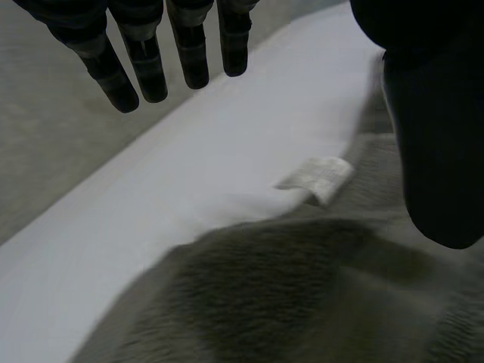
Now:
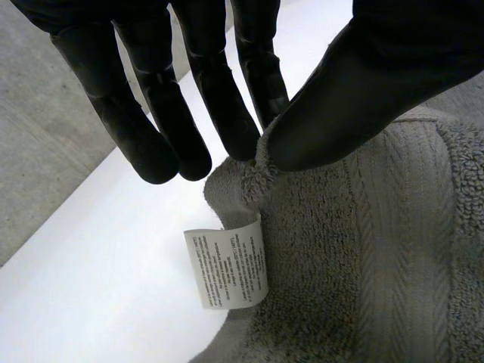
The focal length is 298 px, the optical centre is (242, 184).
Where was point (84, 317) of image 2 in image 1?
[95, 269]
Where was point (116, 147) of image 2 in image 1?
[146, 132]
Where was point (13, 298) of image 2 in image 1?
[32, 252]
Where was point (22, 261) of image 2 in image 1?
[44, 222]
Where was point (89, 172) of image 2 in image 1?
[118, 151]
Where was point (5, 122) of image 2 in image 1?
[52, 93]
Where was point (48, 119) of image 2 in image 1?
[89, 95]
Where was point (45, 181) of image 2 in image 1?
[77, 153]
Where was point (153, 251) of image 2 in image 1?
[169, 217]
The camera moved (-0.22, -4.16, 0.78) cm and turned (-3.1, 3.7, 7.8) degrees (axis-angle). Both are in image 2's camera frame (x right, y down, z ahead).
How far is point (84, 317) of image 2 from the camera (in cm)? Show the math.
In image 1: (95, 269)
Lens distortion: small
With the camera's turn undone = (95, 269) rotated by (3.1, -3.7, -7.8) degrees = (85, 275)
Shift in y = 275 - 317 = -42 px
Pixels from centre = 275 - 184 = 91 px
Depth = (focal length * move down - pixels from centre * move ahead) / shift = (298 * (-4.16) - 91 * 0.78) / (-42) = (-1239.68 - 70.98) / (-42) = -1310.66 / (-42) = 31.2 cm
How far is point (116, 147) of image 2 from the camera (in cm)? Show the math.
In image 1: (146, 132)
Lens distortion: small
With the camera's turn undone = (146, 132) rotated by (3.1, -3.7, -7.8) degrees = (116, 129)
Shift in y = 129 - 147 = -18 px
Pixels from centre = 129 - 184 = -55 px
Depth = (focal length * move down - pixels from centre * move ahead) / shift = (298 * (-4.16) - (-55) * 0.78) / (-18) = (-1239.68 - (-42.9)) / (-18) = -1196.78 / (-18) = 66.5 cm
